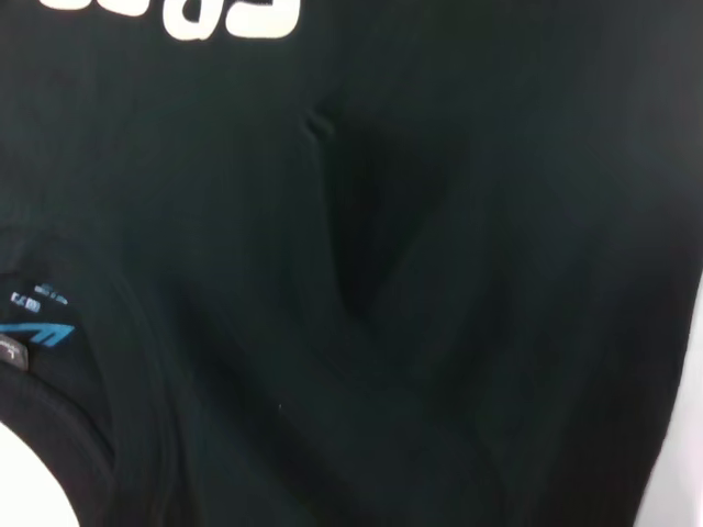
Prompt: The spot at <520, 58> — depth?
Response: 22.3 cm

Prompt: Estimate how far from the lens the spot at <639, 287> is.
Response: 19.7 cm

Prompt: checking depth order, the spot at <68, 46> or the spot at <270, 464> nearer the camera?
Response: the spot at <270, 464>

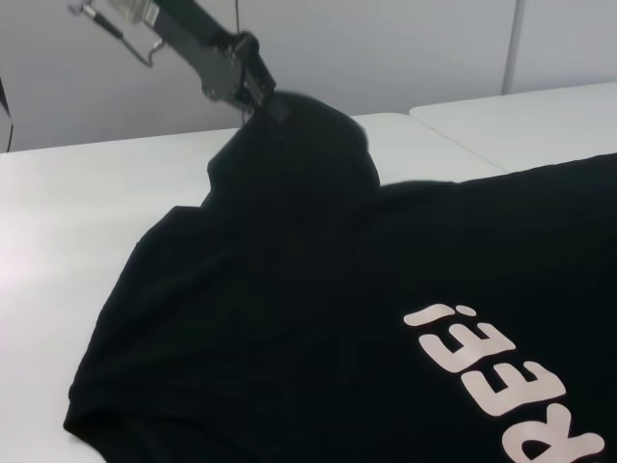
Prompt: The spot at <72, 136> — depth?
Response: 83.3 cm

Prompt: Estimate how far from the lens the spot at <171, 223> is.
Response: 49.7 cm

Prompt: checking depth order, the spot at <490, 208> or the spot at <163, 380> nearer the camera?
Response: the spot at <163, 380>

